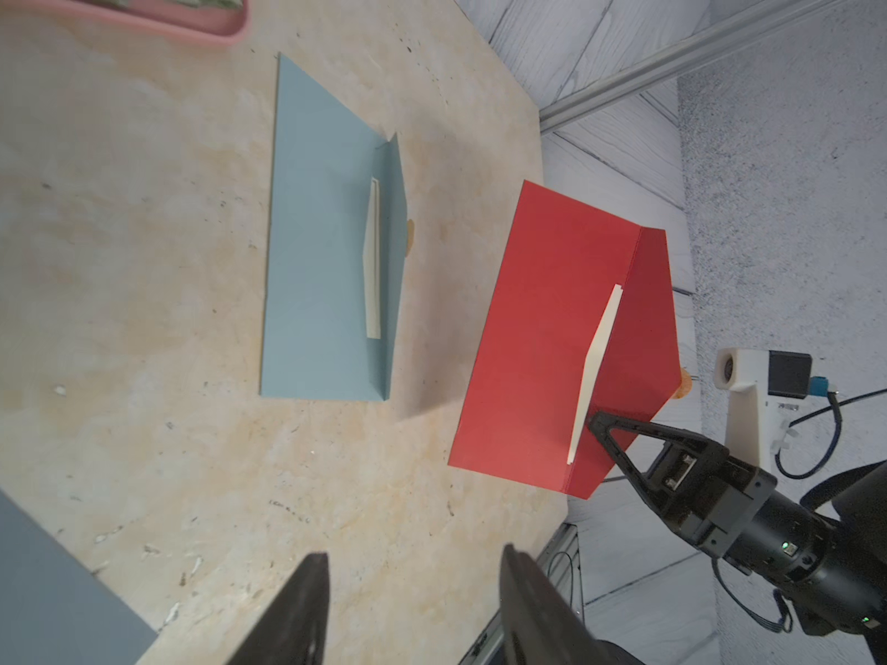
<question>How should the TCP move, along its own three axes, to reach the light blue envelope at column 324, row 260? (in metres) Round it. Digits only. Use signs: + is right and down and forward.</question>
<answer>[-0.06, -0.02, 0.21]</answer>
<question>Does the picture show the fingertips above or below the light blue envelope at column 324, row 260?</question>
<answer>below</answer>
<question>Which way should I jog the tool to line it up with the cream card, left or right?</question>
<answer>right</answer>
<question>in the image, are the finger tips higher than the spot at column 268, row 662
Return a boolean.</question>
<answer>true</answer>
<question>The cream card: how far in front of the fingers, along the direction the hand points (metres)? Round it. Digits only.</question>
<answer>0.19</answer>
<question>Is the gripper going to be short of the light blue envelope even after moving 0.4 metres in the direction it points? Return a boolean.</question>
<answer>false</answer>
